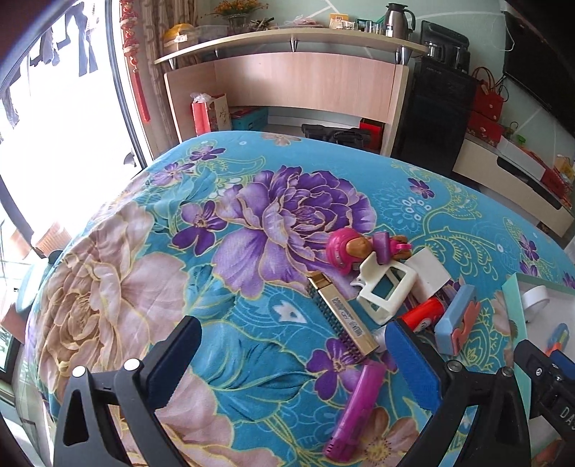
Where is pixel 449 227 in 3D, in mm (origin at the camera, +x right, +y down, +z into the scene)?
(211, -35, 240)

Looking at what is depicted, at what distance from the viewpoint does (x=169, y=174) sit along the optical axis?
31.2cm

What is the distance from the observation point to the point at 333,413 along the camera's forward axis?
12.6 cm

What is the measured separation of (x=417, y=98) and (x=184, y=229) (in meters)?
1.190

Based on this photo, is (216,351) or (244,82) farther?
(244,82)

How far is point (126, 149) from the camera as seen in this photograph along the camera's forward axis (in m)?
1.333

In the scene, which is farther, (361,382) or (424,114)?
(424,114)

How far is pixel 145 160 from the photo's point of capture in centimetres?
120.5

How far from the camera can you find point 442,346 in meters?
0.146

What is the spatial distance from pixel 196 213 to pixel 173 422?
0.733 ft

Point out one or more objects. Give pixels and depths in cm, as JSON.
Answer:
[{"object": "floral tablecloth", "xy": [144, 287], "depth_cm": 18.8}]

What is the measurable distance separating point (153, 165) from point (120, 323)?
0.318 meters

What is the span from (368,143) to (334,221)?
1127mm

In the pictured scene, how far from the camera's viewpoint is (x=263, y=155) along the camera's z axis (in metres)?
0.343

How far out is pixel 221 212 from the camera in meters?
0.252

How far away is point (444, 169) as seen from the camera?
0.978 metres

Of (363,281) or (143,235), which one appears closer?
(363,281)

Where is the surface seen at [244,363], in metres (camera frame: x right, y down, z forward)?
(-0.036, 0.084, 0.152)
